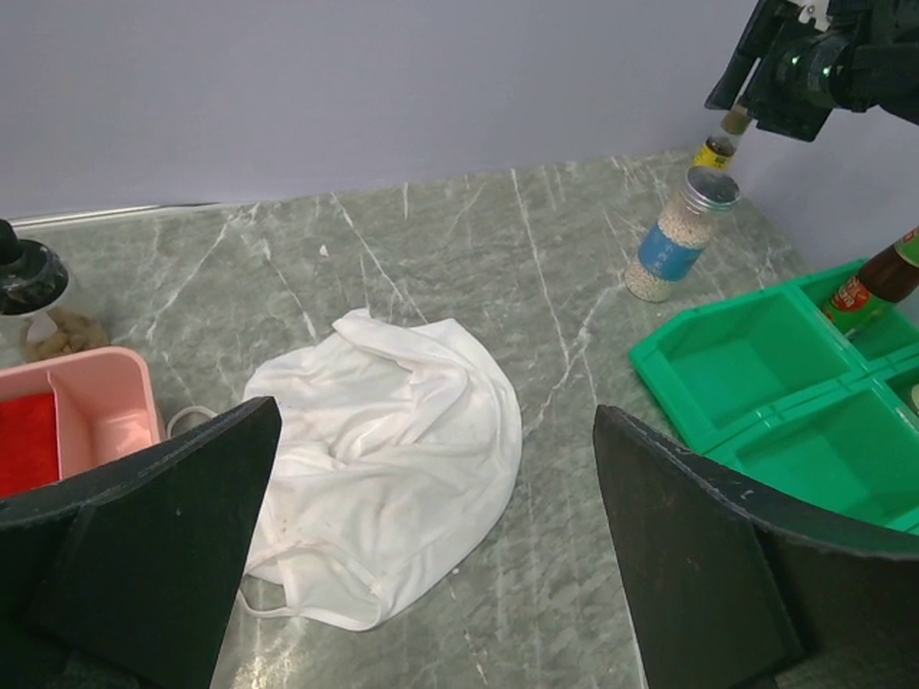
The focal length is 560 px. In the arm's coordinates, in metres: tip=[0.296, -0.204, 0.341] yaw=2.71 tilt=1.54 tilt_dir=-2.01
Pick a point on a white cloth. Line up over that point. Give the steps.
White cloth: pixel (397, 462)
Where the gripper would land: (368, 644)
Offset right in the picture ≈ 0.008 m
Offset up in the picture ≈ 0.129 m
Picture right, in the arm's axes = (cos(yaw), sin(yaw)) = (cos(2.71), sin(2.71)) = (-0.908, 0.418)
Picture up, in the arm's axes = (-sin(yaw), cos(yaw)) = (-0.418, -0.908)
Move = offset right × picture right + offset up × picture up = 0.008 × (-0.908, 0.418) + 0.129 × (-0.418, -0.908) = (-0.061, -0.114) m
Goal = tip + move = (0.296, -0.204) + (-0.061, -0.114) = (0.235, -0.318) m
Length of the move = √((-0.061)² + (-0.114)²) = 0.129 m
Already lined up (within 0.02 m)? 0.129 ≥ 0.02, so no
